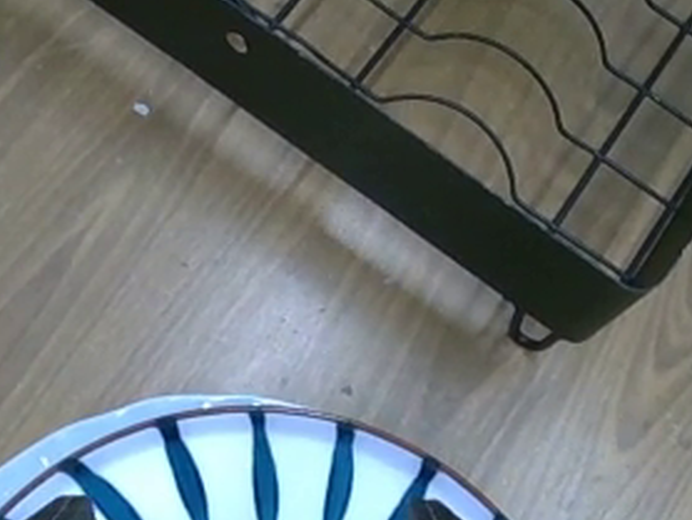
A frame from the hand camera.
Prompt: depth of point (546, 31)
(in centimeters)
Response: About 42.3 centimeters

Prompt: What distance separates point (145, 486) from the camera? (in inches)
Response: About 11.1 inches

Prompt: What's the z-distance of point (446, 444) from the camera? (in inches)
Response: About 13.8 inches

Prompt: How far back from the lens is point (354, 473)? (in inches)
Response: About 11.6 inches

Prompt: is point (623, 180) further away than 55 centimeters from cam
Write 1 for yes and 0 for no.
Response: 0

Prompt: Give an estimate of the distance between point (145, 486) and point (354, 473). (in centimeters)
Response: About 6.4 centimeters

